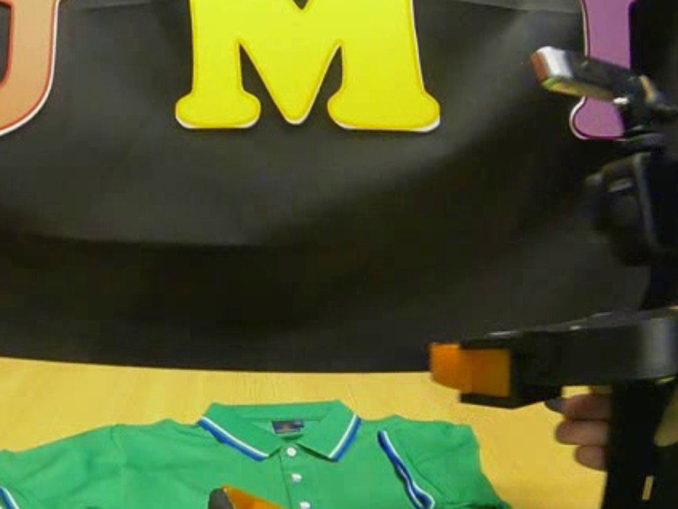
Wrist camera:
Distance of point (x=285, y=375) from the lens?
around 25.5 in
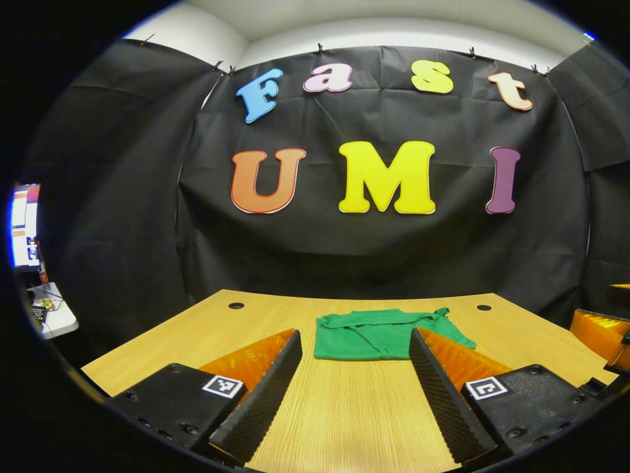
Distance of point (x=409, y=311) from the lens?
around 22.7 in
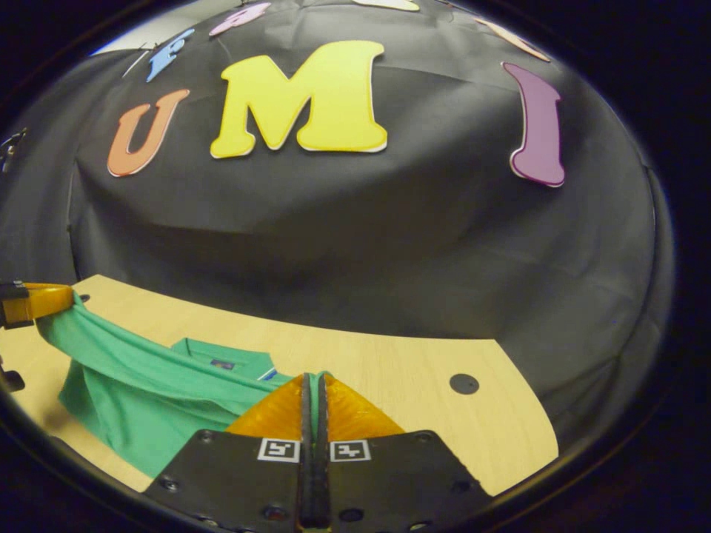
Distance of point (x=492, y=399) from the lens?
around 10.6 in
